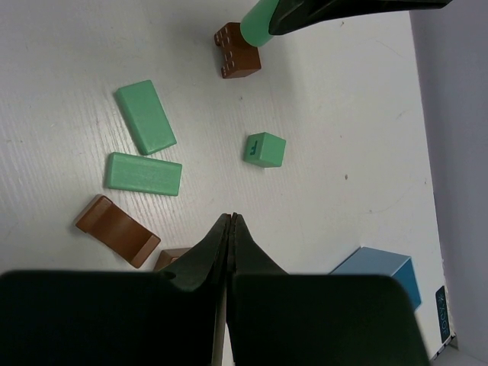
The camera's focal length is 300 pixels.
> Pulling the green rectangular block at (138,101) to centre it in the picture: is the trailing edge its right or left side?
left
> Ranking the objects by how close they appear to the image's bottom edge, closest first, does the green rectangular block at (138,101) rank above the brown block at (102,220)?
no
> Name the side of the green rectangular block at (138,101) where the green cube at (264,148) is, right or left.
right
